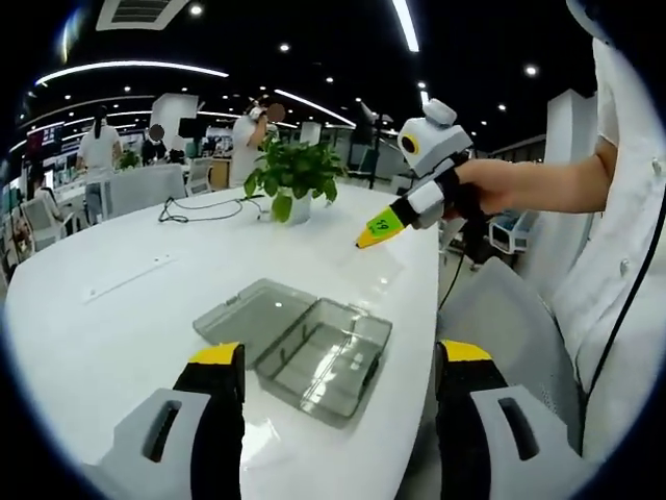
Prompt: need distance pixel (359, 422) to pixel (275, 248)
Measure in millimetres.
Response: Around 454 millimetres, point to point.

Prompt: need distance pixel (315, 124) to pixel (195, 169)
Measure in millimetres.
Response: Around 3845 millimetres, point to point.

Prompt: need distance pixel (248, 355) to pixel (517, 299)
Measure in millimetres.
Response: Around 362 millimetres, point to point.

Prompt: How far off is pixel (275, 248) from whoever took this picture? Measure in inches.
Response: 21.8 inches or so.

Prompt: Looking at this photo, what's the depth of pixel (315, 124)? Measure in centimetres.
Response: Its depth is about 506.3 centimetres.

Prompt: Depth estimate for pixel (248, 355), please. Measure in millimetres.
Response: Approximately 222 millimetres.

